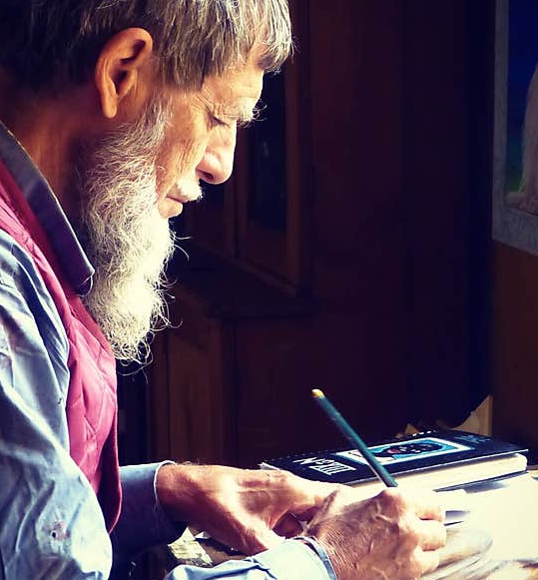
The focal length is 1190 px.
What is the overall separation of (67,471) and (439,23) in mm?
1892

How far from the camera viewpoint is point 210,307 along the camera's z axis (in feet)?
9.01

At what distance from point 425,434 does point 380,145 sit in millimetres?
1145

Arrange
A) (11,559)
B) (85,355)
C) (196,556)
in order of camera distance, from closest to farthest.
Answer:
(11,559) → (85,355) → (196,556)

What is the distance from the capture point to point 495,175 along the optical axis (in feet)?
8.22

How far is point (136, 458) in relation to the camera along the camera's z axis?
3.60 m

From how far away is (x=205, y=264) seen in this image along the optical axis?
336 cm

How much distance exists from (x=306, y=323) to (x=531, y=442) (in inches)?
22.4

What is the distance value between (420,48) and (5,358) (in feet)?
6.09

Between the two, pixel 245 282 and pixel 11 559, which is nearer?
pixel 11 559

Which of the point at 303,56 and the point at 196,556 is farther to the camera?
the point at 303,56

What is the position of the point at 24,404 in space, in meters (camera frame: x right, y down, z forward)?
(-0.20, 0.09, 0.96)

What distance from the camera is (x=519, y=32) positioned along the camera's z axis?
2.35 meters

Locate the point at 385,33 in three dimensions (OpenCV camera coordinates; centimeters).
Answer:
(25, -56, 264)

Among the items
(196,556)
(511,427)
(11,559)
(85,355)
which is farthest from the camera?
(511,427)

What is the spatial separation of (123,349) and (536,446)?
1160 mm

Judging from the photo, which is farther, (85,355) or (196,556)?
(196,556)

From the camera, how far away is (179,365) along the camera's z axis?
3148 mm

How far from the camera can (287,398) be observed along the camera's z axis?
2.76m

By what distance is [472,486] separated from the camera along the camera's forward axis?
4.77 feet

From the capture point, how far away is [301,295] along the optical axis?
2727 mm

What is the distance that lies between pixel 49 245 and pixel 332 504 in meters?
0.41

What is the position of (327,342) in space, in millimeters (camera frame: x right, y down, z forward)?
(135, 121, 2739)
